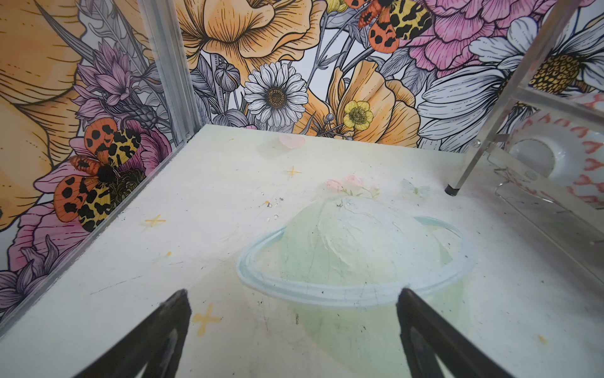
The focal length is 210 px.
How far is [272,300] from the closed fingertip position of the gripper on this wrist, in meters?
0.119

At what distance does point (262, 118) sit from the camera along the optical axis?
45.9cm

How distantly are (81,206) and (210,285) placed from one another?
8.52 inches

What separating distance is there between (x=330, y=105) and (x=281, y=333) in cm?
36.9

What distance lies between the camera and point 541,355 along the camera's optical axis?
0.587 ft

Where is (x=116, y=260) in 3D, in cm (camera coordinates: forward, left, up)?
(21.8, 18.3, -7.6)

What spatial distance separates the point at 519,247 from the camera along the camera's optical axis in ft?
0.851

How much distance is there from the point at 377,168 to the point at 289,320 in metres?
0.269

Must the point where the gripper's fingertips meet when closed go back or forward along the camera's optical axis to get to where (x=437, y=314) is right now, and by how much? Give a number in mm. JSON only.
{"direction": "back", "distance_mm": 17}

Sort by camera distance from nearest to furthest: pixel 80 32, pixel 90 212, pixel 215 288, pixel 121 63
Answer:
pixel 215 288, pixel 80 32, pixel 90 212, pixel 121 63

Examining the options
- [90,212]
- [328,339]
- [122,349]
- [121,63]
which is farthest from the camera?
[121,63]

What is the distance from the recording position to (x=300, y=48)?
375 mm

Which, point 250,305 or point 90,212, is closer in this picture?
point 250,305

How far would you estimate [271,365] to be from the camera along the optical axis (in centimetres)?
16.4

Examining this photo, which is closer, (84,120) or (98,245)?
(98,245)

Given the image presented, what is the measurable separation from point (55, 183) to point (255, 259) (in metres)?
0.246

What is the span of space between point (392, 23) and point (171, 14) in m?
0.364

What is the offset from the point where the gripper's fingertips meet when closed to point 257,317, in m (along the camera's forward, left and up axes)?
(0.094, 0.032, -0.061)

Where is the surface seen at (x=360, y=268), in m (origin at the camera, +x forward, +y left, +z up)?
(0.228, -0.071, -0.087)

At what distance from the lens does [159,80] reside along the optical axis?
390 millimetres

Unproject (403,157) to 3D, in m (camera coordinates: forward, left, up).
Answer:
(0.399, -0.206, 0.043)

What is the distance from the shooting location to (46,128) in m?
0.230

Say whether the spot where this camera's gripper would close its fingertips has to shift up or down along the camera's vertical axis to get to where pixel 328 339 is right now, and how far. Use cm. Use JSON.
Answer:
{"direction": "down", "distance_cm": 7.3}

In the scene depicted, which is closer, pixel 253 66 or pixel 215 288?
pixel 215 288

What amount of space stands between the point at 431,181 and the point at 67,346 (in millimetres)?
458

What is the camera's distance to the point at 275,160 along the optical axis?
36.8cm

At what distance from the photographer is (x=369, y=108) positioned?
418 millimetres
